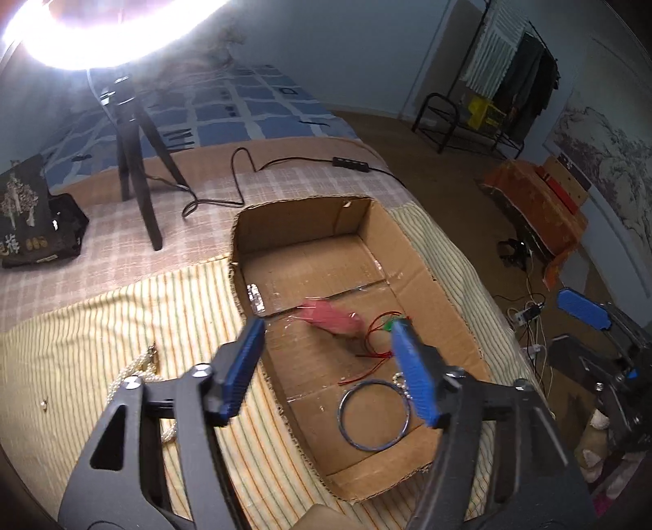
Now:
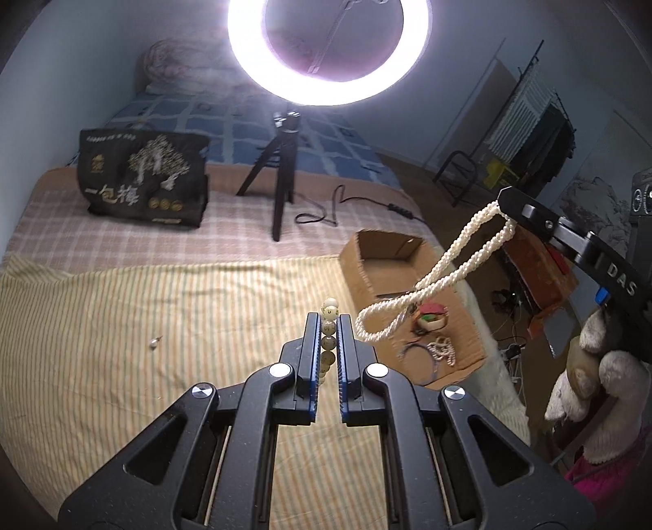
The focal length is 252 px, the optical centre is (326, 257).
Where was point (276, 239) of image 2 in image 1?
[157, 247]
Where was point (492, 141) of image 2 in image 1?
[468, 77]
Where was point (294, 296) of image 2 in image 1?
[163, 332]
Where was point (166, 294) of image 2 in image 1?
[46, 348]
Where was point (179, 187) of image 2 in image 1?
[38, 220]
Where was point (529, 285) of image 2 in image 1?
[537, 230]
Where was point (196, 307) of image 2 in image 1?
[68, 360]
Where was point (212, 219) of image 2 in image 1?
[89, 242]
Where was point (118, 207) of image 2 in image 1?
[12, 258]
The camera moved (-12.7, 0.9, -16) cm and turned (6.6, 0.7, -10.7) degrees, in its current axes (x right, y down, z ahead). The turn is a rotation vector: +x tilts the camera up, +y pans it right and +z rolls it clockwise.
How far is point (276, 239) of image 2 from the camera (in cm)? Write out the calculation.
Same point in image 1: (157, 247)
Lens distortion: too large to triangulate
Estimated depth ≈ 40.9 cm
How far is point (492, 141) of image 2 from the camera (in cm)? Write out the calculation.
Same point in image 1: (468, 77)
Lens distortion: too large to triangulate
Estimated depth ≈ 149.1 cm
